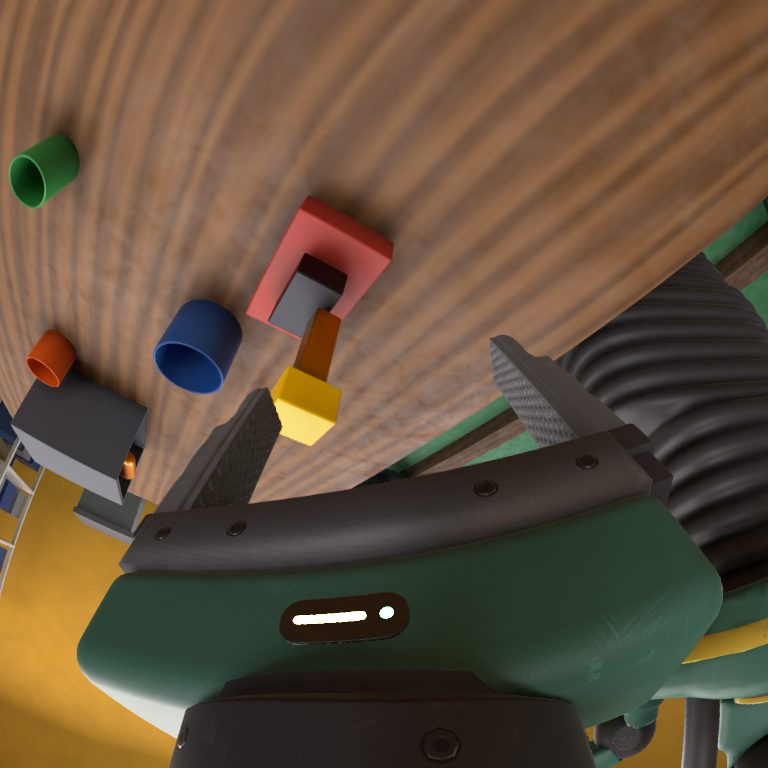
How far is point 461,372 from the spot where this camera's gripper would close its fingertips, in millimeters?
289

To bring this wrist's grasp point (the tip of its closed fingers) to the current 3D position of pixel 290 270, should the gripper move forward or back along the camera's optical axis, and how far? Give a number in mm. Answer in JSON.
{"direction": "forward", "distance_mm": 140}

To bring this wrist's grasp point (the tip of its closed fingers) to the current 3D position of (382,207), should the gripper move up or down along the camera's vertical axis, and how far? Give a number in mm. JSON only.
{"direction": "up", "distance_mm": 151}

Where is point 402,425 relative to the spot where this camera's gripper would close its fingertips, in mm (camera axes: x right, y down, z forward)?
(29, 61, 375)

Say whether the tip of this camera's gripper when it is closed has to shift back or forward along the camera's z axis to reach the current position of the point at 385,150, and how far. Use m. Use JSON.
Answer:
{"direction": "forward", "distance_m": 0.075}

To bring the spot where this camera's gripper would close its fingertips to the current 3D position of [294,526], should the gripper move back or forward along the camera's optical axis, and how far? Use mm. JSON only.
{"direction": "back", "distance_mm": 117}

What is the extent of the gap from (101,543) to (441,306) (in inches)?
187.44

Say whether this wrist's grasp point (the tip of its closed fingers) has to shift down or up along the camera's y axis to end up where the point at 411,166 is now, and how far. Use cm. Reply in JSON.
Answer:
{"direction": "up", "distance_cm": 17.4}

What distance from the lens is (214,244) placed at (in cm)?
33.9

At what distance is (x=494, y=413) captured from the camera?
6.033 ft

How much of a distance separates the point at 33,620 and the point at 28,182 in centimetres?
485.3

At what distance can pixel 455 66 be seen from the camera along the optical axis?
0.20 meters

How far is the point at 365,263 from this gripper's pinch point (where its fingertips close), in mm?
166

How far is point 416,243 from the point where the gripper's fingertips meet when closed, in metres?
0.19

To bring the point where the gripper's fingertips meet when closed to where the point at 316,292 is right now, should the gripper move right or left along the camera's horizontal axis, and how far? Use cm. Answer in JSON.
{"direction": "left", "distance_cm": 5.5}

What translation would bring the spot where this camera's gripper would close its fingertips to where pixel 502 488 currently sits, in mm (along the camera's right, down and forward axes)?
(23, 19, -120)

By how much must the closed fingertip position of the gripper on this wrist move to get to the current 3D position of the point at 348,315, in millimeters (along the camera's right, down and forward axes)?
(-37, -74, 217)

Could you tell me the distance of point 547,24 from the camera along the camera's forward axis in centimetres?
16.3

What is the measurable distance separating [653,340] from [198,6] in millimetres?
623

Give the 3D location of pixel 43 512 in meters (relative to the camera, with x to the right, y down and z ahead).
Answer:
(-3.912, 1.477, 2.951)
